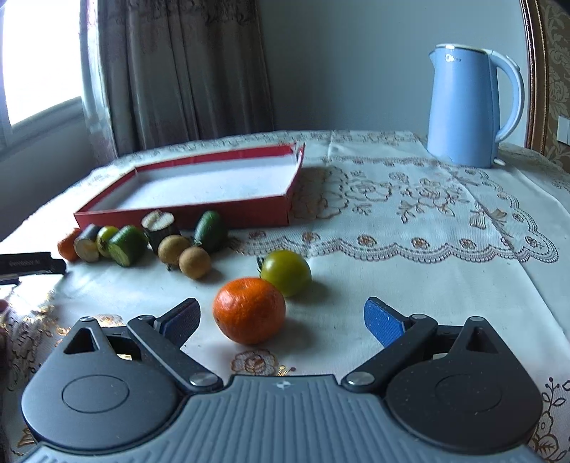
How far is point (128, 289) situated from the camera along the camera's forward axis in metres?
0.21

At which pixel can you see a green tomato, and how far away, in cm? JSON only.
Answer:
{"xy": [286, 272], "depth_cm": 18.0}

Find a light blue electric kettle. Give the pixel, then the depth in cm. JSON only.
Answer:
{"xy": [467, 107], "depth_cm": 35.1}

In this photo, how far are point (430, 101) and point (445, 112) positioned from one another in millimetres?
665

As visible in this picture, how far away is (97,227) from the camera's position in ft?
0.89

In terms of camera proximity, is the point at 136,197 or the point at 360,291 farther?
the point at 136,197

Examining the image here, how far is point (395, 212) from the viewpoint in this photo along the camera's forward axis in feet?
0.92

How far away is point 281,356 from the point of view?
0.15 meters

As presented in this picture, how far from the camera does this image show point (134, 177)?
0.45 m

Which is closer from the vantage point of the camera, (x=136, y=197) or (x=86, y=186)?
(x=136, y=197)

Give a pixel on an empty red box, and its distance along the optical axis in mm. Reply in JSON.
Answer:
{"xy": [197, 212], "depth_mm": 269}

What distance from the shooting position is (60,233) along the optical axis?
13.30 inches

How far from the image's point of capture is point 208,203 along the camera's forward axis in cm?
26.2

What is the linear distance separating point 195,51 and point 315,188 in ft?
3.15

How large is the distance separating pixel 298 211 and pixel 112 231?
214 mm

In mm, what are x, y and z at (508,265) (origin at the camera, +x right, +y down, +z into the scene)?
(210, 27, 181)

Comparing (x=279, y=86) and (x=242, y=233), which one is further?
(x=279, y=86)

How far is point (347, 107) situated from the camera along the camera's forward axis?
3.640 ft

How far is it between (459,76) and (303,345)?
1.630 ft

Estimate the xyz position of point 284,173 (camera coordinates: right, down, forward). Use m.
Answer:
(0.002, -0.096, 0.394)
